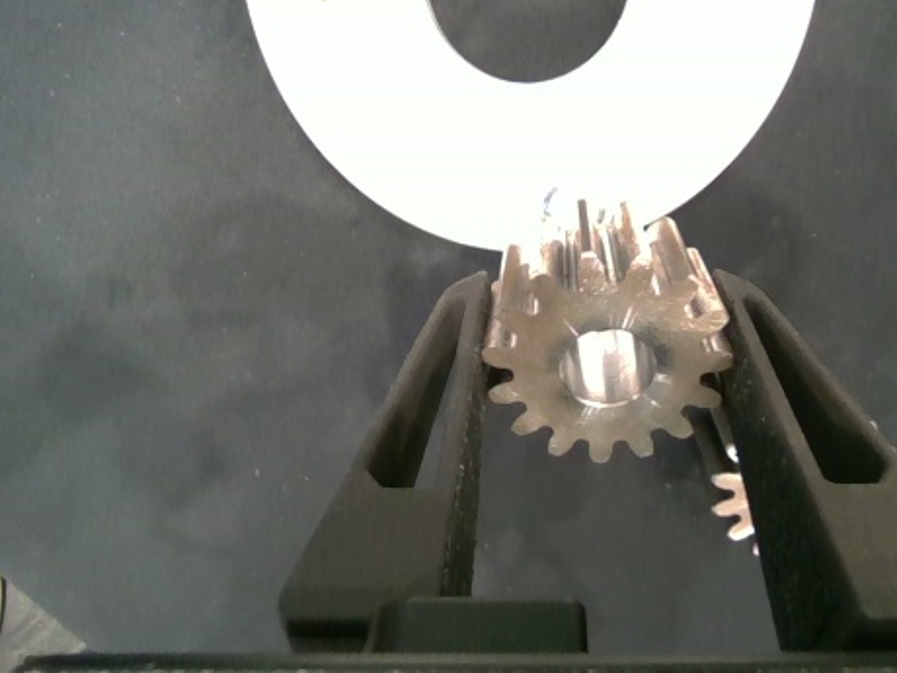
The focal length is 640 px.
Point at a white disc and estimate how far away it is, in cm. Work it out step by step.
Pixel: (455, 143)
Opposite edges: (291, 110), (769, 110)
Size in pixels = 769 - 291 = 478 px
Real size ≈ 11.9 cm
Depth = focal length · real size / size in pixels = 640 · 11.9 / 478 = 15.9 cm
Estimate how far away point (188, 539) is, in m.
0.223
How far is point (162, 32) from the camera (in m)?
0.164
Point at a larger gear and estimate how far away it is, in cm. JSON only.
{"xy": [611, 318], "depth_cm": 10.1}
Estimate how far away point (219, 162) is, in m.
0.176
